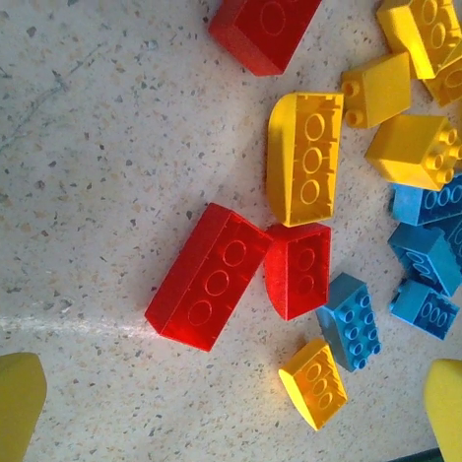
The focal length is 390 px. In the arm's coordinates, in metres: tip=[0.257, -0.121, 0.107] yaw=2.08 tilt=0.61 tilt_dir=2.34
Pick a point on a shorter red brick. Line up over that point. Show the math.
Shorter red brick: pixel (298, 269)
Where the gripper would land: (110, 255)
Gap right in the picture ≈ 0.093 m
Gap up in the picture ≈ -0.020 m
Picture right, in the arm's axes = (cos(yaw), sin(yaw)) = (cos(2.08), sin(2.08)) = (-0.487, 0.873)
Picture up, in the arm's axes = (-sin(yaw), cos(yaw)) = (-0.873, -0.487)
Move = gap right * picture right + gap up * picture up = 0.093 * (-0.487, 0.873) + (-0.020) * (-0.873, -0.487) = (-0.028, 0.091) m
Target = tip + move = (0.257, -0.121) + (-0.028, 0.091) = (0.229, -0.030) m
Length of the move = sqrt((-0.028)^2 + 0.091^2) = 0.095 m
Lined up to begin with (within 0.02 m)? 0.095 >= 0.02, so no
